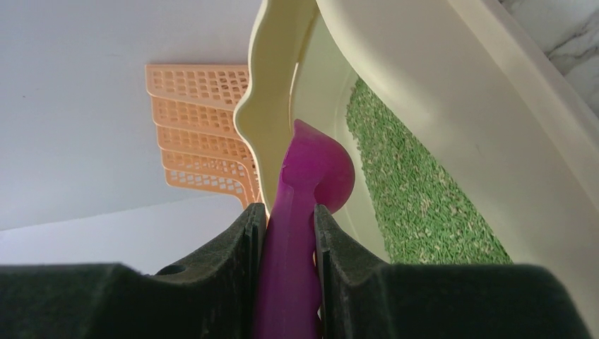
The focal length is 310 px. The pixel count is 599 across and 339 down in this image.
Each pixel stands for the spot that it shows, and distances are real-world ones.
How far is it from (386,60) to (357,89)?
266 mm

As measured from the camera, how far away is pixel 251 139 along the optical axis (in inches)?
14.58

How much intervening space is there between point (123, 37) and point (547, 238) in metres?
0.66

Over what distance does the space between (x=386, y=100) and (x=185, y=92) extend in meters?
0.53

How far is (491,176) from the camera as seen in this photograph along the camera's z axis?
12.4 cm

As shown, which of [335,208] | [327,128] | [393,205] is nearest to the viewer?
[335,208]

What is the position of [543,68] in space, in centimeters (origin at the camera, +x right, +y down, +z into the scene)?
(10.4, -4.4, 13.1)

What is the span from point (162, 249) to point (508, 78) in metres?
1.10

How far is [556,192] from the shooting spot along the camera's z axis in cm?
11.9

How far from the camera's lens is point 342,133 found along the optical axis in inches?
17.15

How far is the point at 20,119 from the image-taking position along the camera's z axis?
62.5 cm

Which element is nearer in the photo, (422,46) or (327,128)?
(422,46)

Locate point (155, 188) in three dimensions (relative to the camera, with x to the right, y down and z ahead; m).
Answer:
(-0.479, 0.055, 1.000)

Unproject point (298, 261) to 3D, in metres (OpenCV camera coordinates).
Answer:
(-0.001, 0.033, 0.110)

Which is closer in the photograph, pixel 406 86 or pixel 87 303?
pixel 87 303

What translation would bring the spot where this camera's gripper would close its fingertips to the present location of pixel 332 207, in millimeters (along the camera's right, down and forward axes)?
(24, 3, 35)

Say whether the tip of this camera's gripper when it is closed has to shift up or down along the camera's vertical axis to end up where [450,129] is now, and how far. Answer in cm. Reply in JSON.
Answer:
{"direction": "up", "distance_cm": 3.7}

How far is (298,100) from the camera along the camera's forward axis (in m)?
0.41

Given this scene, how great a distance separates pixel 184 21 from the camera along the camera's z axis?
56.0cm

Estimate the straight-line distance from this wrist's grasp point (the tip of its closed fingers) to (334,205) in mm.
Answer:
45

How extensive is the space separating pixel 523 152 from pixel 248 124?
11.54 inches

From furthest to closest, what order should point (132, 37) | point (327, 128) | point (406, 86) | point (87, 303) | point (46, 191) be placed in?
point (46, 191)
point (132, 37)
point (327, 128)
point (406, 86)
point (87, 303)

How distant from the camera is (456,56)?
145mm

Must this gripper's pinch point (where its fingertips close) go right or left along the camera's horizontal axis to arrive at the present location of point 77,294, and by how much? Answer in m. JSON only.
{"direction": "left", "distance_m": 0.019}

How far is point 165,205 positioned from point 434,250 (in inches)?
40.53

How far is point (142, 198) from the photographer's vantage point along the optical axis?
1.03m
